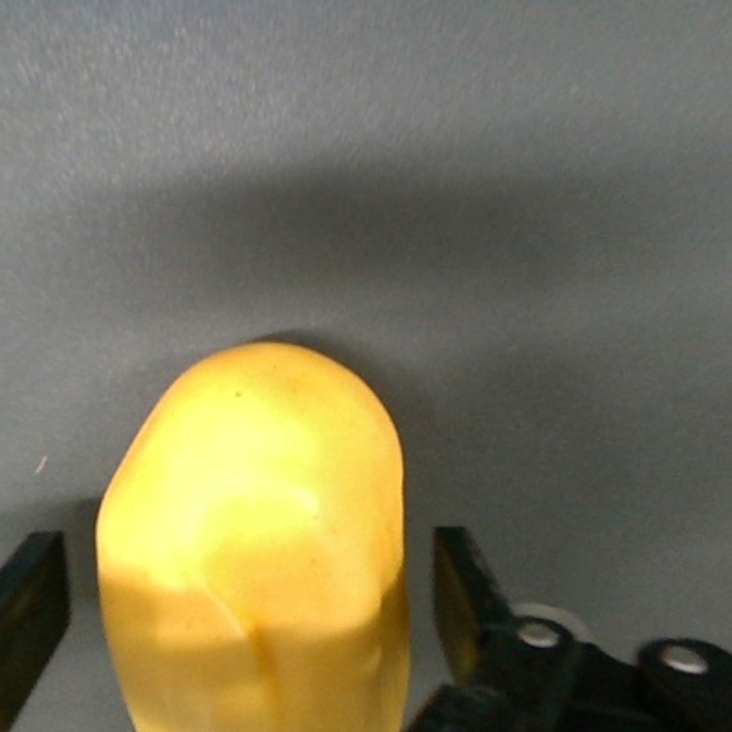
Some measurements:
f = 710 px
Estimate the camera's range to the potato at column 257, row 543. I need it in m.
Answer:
0.108 metres
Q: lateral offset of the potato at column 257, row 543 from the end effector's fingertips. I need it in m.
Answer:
right: 0.004 metres
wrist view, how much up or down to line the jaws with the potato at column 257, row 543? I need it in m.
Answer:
up: 0.032 metres
